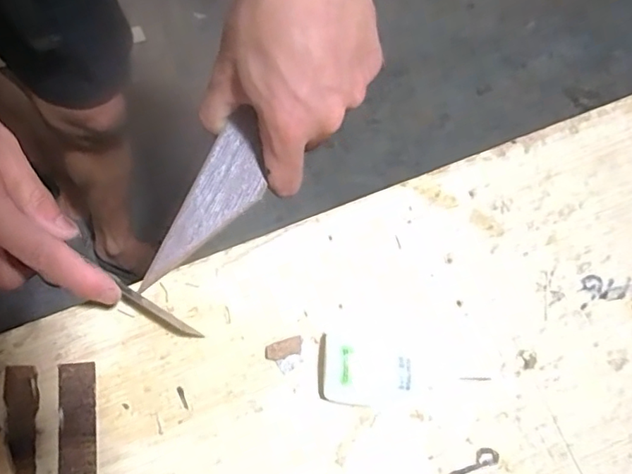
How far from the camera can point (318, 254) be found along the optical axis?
13.04 inches

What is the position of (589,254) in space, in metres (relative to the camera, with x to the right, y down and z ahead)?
(0.164, 0.012, 0.356)

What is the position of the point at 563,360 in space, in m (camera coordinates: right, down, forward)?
(0.142, 0.073, 0.332)

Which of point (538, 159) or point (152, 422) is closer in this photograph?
point (152, 422)

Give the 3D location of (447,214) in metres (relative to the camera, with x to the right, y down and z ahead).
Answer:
(0.080, -0.013, 0.352)

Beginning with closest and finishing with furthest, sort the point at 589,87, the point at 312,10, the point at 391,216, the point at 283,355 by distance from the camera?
the point at 312,10
the point at 283,355
the point at 391,216
the point at 589,87

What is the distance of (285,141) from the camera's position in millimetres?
301

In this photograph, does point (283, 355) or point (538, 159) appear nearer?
point (283, 355)

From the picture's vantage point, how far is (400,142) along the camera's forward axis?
126.5 centimetres

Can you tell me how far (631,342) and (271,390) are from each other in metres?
0.214

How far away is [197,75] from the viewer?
129.9cm

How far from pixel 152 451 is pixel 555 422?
22.8 centimetres

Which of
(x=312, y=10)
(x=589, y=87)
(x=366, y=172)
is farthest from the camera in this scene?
(x=589, y=87)

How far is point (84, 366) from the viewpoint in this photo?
289 mm

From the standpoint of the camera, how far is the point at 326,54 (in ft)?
0.940

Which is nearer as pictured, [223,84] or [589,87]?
[223,84]

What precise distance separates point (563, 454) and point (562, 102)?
120.3cm

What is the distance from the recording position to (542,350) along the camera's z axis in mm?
333

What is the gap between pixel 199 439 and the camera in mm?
287

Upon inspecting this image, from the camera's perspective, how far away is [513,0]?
1462 mm

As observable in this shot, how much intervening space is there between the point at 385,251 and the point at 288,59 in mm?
126

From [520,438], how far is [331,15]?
9.87 inches

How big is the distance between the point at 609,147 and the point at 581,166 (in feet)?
0.080
